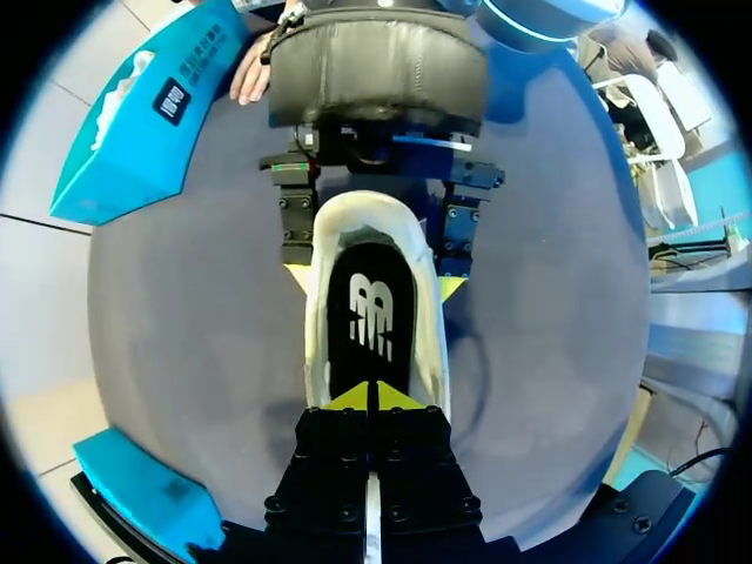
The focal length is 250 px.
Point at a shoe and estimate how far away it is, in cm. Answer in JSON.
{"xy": [374, 314], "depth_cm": 16.8}
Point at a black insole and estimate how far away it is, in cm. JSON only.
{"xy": [371, 284], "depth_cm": 16.7}
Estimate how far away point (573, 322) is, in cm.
19.6
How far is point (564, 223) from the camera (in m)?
0.200
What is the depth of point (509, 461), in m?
0.195
